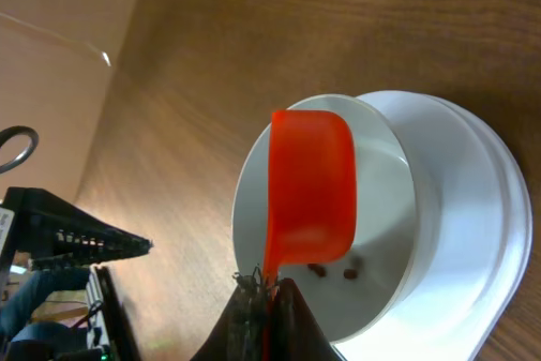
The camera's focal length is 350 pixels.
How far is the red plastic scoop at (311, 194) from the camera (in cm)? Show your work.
True span ~ 5.5 cm
Opposite edges: (308, 262), (315, 110)
Span in the image = sqrt((315 - 308)**2 + (262 - 110)**2) = 152 px
Distance from the camera = focal length * true span / span in the image = 350 * 5.5 / 152 = 12.7 cm
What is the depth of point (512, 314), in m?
0.171
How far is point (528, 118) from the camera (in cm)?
18.0
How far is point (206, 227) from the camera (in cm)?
40.1
